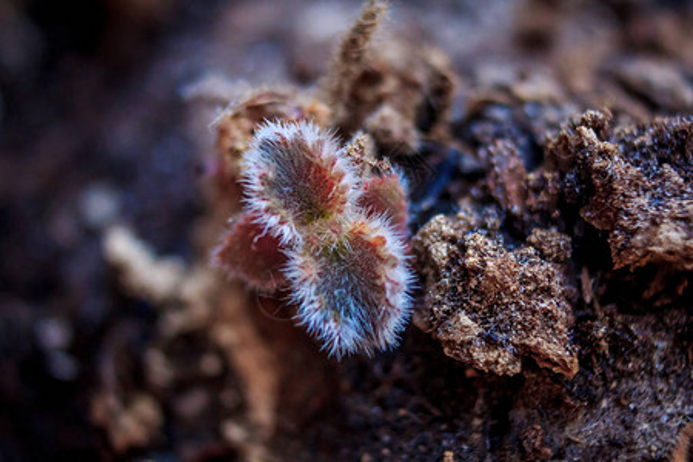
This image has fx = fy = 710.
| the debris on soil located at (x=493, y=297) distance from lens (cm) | 3.7 |
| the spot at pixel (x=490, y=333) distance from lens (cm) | 3.7 |
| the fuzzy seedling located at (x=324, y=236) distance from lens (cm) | 3.7 |
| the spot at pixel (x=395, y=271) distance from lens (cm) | 3.7 |
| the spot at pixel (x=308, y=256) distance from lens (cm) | 3.7 |
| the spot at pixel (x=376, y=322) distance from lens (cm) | 3.7 |
